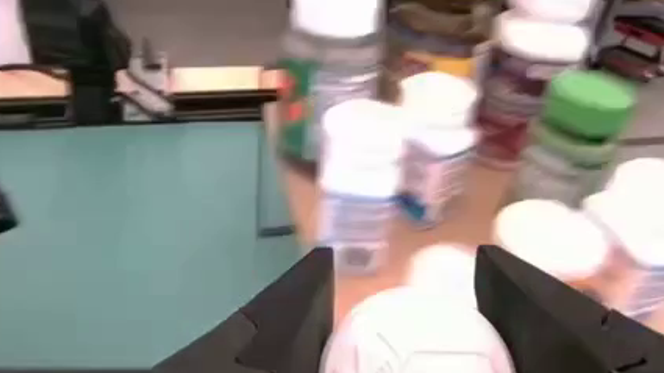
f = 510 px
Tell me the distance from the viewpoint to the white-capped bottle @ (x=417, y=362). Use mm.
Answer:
83 mm
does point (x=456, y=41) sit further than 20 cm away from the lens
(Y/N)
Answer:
Y
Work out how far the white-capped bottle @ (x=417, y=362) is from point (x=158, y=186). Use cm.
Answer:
49.7 cm
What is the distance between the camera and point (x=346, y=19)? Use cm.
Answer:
28.5 cm
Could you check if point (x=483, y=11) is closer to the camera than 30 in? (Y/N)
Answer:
Y
